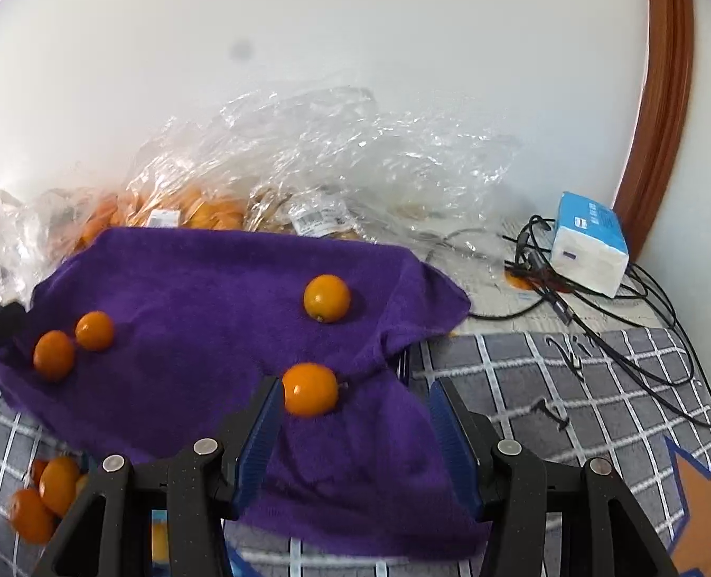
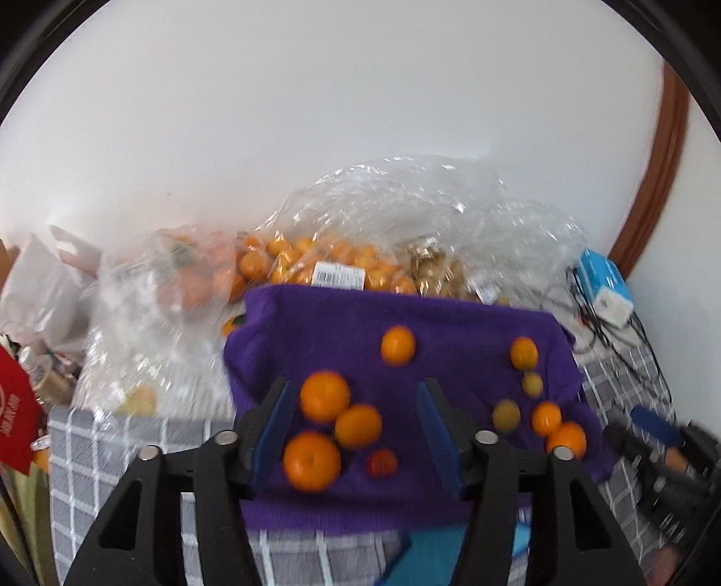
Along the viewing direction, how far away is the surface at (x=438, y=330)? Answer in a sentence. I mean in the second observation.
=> From where the picture was taken, the surface at (x=438, y=330) is about 0.283m away.
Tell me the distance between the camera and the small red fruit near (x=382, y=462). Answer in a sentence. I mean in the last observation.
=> The small red fruit near (x=382, y=462) has a depth from the camera of 0.180m.
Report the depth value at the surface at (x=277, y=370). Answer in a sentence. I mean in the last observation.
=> From the lens, the surface at (x=277, y=370) is about 0.225m away.
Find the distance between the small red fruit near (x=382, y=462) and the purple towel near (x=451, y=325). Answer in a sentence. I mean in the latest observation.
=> The Euclidean distance from the small red fruit near (x=382, y=462) to the purple towel near (x=451, y=325) measures 0.163m.
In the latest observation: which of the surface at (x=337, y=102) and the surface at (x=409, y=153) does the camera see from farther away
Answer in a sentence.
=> Of the surface at (x=337, y=102) and the surface at (x=409, y=153), the more distant from the viewpoint is the surface at (x=409, y=153).
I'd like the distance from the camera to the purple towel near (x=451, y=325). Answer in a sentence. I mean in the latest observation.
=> Relative to the camera, the purple towel near (x=451, y=325) sits at a depth of 0.283m.
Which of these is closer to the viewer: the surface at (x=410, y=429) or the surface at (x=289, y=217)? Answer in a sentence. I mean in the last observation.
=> From the camera's viewpoint, the closer of the surface at (x=410, y=429) and the surface at (x=289, y=217) is the surface at (x=410, y=429).
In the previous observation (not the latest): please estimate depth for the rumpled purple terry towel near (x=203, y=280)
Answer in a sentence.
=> In camera coordinates, the rumpled purple terry towel near (x=203, y=280) has a depth of 0.270m.
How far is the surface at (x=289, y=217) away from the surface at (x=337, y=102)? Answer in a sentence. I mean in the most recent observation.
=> The surface at (x=289, y=217) and the surface at (x=337, y=102) are 0.151m apart.
